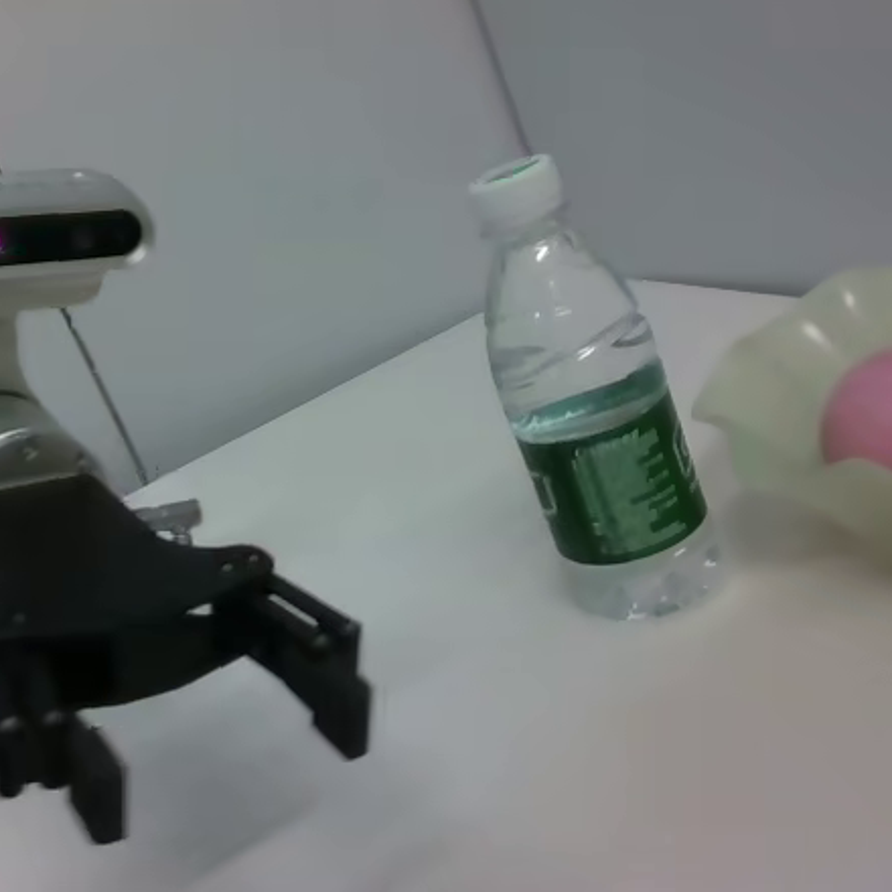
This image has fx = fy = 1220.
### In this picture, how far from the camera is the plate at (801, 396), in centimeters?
51.3 cm

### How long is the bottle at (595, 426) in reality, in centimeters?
17.9 cm

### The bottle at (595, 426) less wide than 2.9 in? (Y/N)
Y

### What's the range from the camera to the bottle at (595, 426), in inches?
17.3 in

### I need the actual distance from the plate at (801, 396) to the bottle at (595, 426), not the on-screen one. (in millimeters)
127 mm

